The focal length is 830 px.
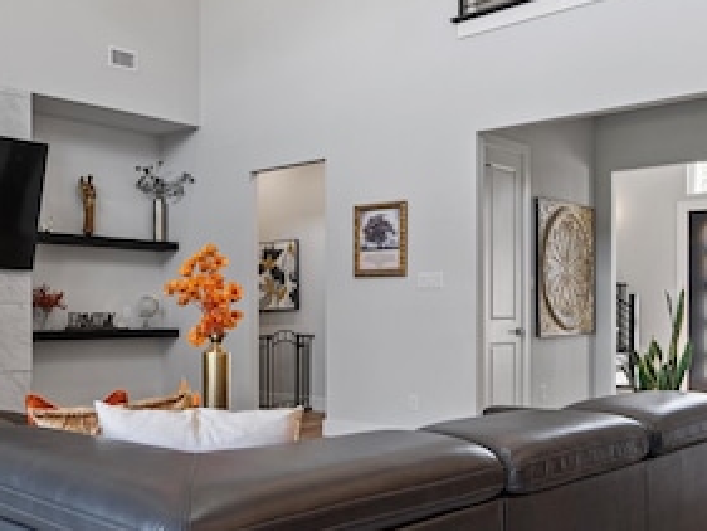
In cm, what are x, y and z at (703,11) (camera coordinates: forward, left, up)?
(549, -194, 142)

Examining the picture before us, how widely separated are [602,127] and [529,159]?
4.05 feet

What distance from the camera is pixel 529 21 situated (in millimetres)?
6143

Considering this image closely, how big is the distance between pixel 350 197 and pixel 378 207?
0.30 metres

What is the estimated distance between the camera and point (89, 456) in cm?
138

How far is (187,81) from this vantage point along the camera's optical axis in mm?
7873

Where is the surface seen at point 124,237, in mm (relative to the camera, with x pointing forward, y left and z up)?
(7679, 2156, 268)

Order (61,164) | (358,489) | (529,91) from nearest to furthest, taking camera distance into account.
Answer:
(358,489) < (529,91) < (61,164)

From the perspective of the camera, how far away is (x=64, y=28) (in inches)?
268

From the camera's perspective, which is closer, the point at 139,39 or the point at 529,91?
the point at 529,91

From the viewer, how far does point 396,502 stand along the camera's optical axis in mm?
1452

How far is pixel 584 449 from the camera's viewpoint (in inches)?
80.3

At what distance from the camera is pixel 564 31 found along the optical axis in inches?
236

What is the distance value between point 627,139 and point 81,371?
514 centimetres

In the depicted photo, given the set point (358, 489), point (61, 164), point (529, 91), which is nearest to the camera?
point (358, 489)

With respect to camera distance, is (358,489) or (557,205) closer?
(358,489)

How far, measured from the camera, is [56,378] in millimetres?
7101

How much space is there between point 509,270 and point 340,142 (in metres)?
1.68

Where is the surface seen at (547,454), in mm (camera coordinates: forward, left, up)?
(1900, -414, -419)

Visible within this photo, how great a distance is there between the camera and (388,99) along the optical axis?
6.80 metres

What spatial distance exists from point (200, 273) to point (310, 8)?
14.2 feet

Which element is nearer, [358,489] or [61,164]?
[358,489]

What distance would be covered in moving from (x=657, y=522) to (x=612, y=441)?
427mm
